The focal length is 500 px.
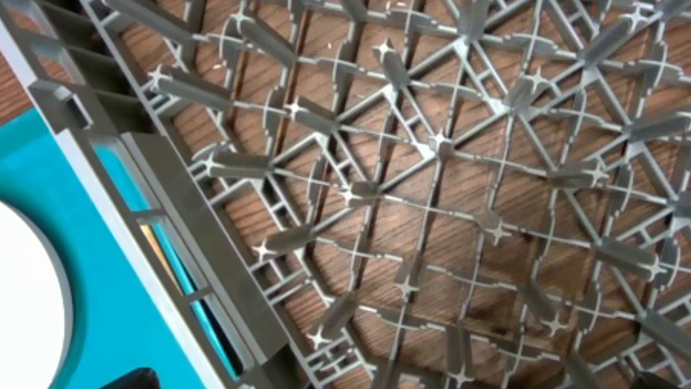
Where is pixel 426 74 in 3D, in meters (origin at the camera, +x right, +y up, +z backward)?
(0.053, 0.077, -0.319)

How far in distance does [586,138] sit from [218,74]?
0.246m

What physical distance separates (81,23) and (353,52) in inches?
7.01

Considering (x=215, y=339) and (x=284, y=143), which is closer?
(x=215, y=339)

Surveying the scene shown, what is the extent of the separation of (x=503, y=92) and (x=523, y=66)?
0.77 inches

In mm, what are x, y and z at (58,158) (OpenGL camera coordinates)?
(-207, 26, -381)

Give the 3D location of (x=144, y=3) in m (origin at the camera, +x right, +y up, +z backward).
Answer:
(-0.109, 0.105, -0.288)

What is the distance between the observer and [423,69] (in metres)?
0.319

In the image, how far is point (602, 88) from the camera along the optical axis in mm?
292

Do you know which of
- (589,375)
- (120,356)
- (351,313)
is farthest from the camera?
(120,356)

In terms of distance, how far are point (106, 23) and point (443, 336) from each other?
30.9 centimetres

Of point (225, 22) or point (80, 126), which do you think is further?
point (225, 22)

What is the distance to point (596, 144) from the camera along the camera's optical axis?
30.0 centimetres

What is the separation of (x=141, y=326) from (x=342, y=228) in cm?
16.7

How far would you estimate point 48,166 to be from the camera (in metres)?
0.383

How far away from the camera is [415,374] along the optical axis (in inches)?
12.79

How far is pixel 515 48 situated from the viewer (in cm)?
30.3

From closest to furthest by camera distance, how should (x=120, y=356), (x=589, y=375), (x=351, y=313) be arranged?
1. (x=589, y=375)
2. (x=351, y=313)
3. (x=120, y=356)

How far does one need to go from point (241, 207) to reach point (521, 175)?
7.50 inches

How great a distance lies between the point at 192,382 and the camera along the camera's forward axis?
1.195 ft

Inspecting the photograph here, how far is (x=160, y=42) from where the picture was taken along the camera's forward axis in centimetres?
36.2

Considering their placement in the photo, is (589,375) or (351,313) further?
(351,313)

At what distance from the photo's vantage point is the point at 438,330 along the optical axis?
0.327 m
